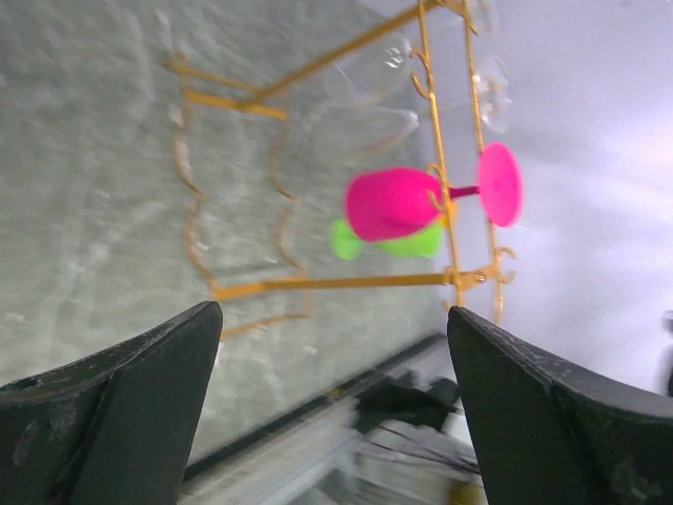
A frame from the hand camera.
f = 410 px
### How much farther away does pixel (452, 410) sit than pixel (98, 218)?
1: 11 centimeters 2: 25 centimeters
2

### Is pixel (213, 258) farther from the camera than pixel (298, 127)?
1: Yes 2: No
2

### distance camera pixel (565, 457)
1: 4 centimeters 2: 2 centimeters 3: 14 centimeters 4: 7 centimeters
4

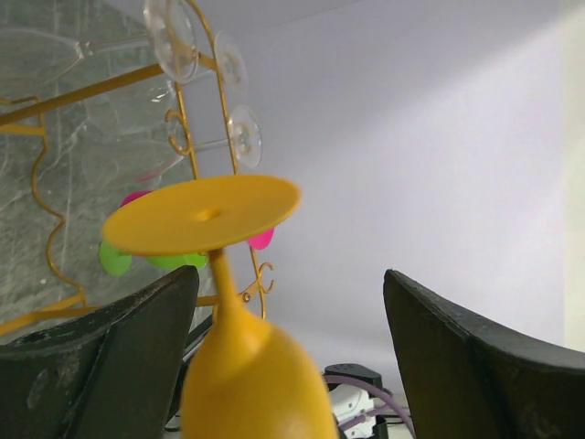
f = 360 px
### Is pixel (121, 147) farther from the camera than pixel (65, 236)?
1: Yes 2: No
2

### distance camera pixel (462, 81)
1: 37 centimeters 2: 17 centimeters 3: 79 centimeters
3

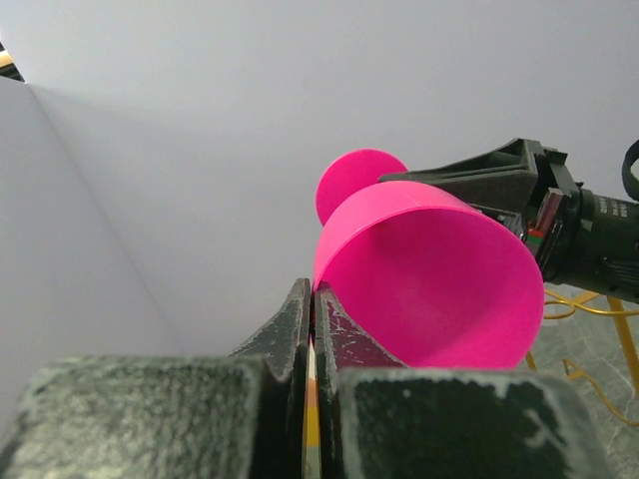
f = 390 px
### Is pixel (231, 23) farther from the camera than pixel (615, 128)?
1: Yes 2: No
2

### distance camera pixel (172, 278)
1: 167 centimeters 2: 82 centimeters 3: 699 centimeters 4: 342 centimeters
2

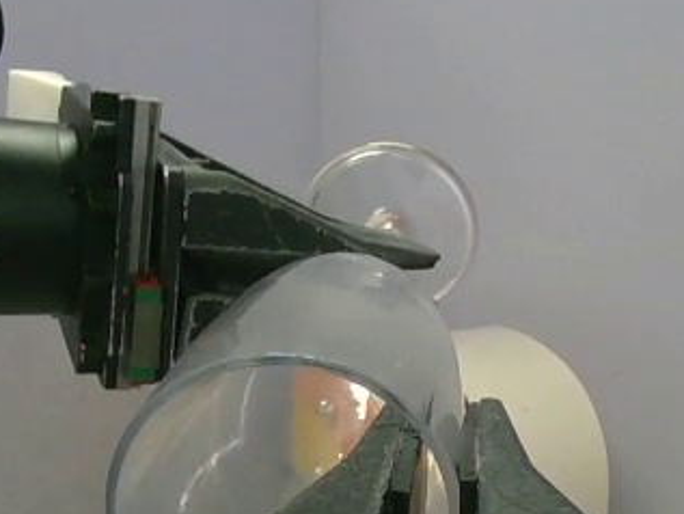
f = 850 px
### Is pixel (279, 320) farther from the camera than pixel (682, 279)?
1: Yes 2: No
2

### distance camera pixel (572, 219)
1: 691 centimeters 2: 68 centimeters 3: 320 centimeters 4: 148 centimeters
2

